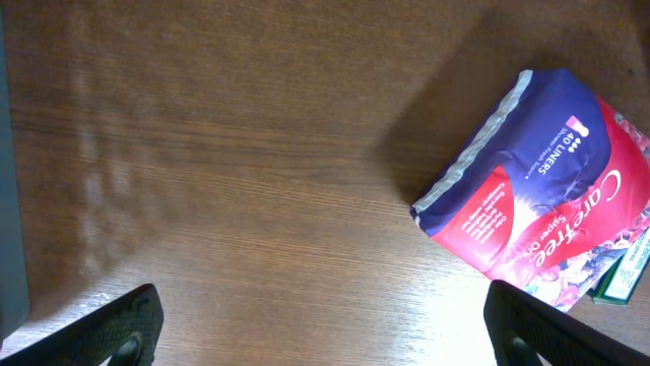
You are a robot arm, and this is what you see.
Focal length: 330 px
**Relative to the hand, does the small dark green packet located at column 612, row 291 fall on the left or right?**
right

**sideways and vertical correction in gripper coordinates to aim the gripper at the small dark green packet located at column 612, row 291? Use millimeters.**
214 millimeters to the right, 106 millimeters down

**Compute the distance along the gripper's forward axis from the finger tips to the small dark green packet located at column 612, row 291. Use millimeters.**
113 millimeters

